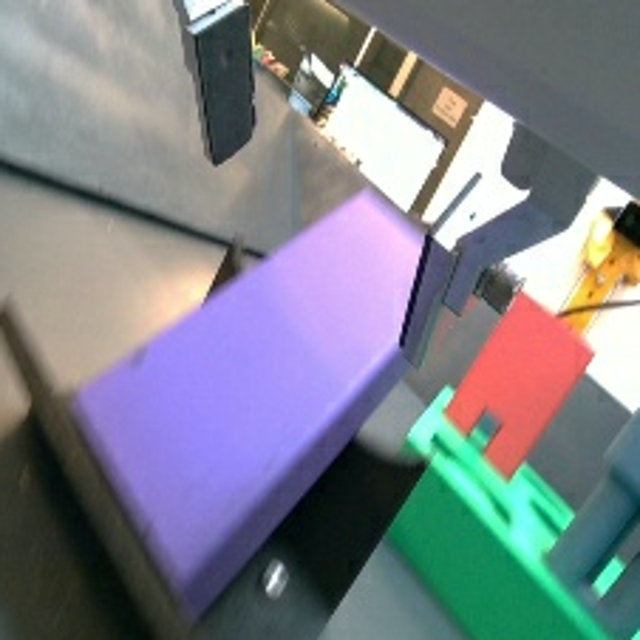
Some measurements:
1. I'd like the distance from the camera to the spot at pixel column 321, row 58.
145.0 inches.
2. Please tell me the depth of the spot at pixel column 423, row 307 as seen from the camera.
5.3 inches.
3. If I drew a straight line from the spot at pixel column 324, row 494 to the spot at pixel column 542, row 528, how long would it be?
8.5 inches.
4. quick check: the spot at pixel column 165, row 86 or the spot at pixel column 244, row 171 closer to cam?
The spot at pixel column 165, row 86.
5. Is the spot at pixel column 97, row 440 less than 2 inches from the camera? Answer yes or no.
No.
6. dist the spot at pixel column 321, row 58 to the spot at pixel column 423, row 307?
154.1 inches.
